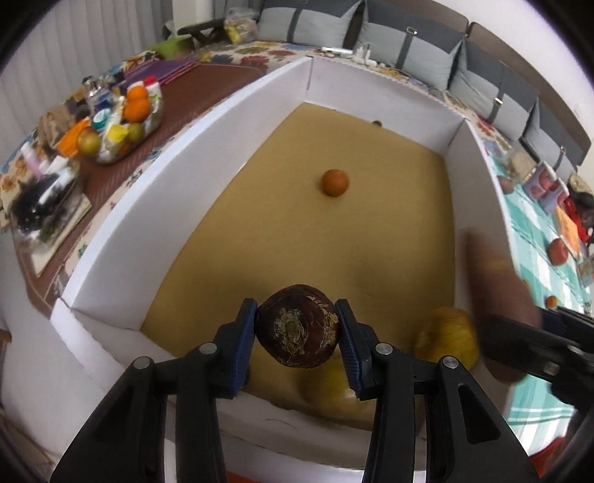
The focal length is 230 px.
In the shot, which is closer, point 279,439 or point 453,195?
point 279,439

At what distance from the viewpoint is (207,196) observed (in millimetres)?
222

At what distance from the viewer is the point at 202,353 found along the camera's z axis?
0.072 m

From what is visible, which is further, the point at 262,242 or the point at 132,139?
the point at 132,139

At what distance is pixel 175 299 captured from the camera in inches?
7.36

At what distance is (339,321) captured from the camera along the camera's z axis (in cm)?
10.1

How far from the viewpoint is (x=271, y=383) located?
163 mm

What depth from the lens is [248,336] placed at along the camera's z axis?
0.093 metres

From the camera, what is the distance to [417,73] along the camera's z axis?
81.8 cm

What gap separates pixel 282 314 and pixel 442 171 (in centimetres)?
38.0

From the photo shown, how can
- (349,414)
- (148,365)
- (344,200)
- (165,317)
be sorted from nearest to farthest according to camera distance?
(148,365) → (349,414) → (165,317) → (344,200)

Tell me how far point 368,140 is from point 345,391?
348 mm

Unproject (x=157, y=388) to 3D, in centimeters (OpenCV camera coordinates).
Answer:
(-4.8, 5.1, 5.9)

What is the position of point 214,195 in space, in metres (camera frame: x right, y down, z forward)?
(-0.087, -0.055, 0.236)

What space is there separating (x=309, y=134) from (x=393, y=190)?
150 mm

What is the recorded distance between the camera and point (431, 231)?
256mm

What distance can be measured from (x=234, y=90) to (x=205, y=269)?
2.070ft
